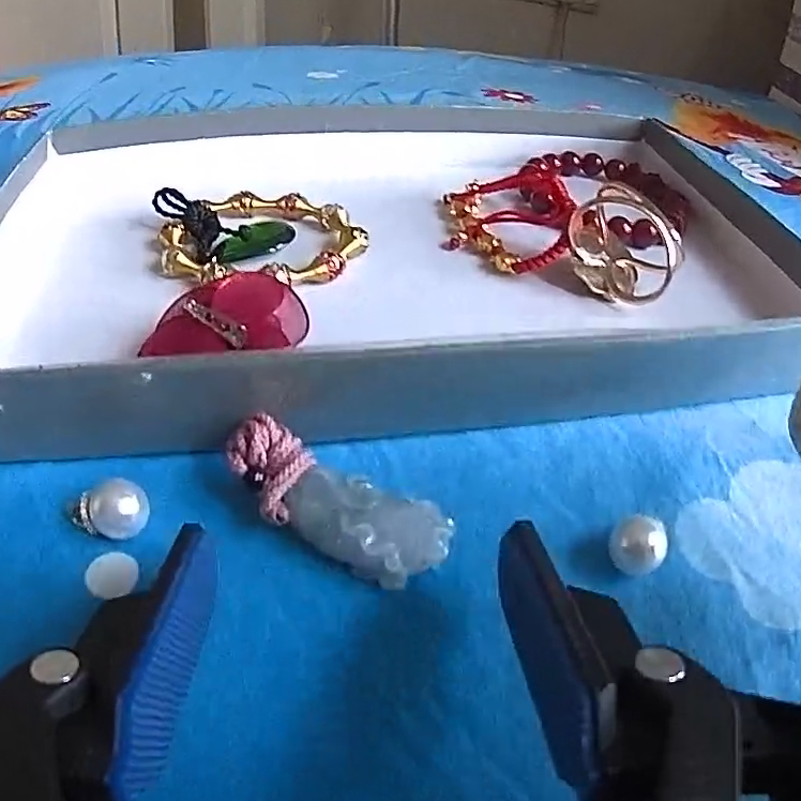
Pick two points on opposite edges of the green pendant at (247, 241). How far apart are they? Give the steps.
Actual span ≈ 2.9 cm
Edge pixels: (213, 250), (293, 230)
Apparent span = √((293 - 213)² + (250 - 230)²) = 82 px
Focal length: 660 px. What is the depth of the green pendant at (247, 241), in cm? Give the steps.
Distance from the camera = focal length × actual span / apparent span = 660 × 2.9 / 82 = 23.3 cm
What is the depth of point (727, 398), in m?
0.181
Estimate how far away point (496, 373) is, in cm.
15.6
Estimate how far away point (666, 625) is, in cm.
12.7
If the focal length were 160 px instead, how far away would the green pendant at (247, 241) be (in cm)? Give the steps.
Distance from the camera = focal length × actual span / apparent span = 160 × 2.9 / 82 = 5.7 cm
